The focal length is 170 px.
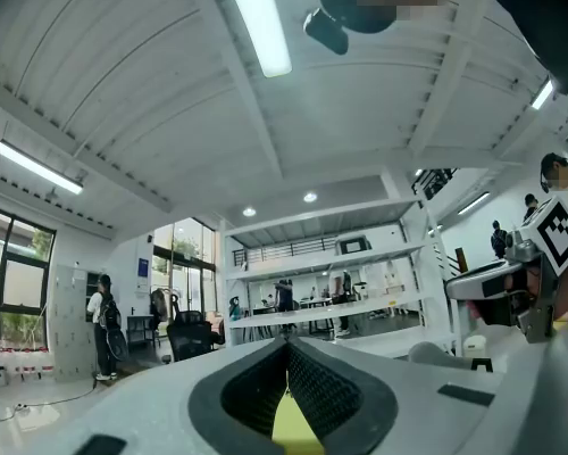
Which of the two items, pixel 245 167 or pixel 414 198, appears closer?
pixel 414 198

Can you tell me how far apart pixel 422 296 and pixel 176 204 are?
3.381m

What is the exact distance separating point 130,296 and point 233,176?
11.425 feet

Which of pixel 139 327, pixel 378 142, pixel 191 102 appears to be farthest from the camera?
pixel 139 327

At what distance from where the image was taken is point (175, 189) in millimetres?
2323

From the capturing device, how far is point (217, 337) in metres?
2.325

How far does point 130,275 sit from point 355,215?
177.81 inches

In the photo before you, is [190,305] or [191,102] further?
[190,305]

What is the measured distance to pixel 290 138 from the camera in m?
1.917

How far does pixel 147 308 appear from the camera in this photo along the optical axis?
3168mm

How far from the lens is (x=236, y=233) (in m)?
1.587

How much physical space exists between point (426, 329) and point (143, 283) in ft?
17.341

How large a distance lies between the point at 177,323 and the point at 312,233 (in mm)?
1841

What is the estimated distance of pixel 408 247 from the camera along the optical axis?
1234mm

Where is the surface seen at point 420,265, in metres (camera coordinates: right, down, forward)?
(1.510, 0.374, 1.579)

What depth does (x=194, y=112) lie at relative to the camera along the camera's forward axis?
141.4 cm

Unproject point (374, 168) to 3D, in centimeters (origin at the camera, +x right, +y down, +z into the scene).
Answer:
(121.1, -81.7, 217.4)

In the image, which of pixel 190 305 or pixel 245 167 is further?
pixel 190 305

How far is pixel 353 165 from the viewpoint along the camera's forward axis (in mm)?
2171

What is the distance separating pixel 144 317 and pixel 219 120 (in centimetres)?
422.8

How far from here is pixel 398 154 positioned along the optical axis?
2124 mm

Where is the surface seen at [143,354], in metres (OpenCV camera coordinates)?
(-2.797, 2.398, 2.246)

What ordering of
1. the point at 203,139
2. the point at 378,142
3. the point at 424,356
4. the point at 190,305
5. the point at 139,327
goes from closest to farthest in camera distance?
the point at 424,356 < the point at 203,139 < the point at 378,142 < the point at 139,327 < the point at 190,305
